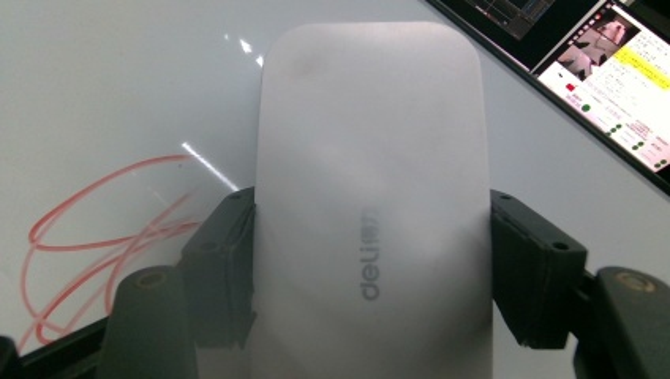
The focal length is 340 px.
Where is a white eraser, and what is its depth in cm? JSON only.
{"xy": [372, 196], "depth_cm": 8.5}
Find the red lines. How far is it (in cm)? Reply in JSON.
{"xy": [86, 247], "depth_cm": 11.9}
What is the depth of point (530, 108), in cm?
12.7
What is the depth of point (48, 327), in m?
0.116
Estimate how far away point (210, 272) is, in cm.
6.8
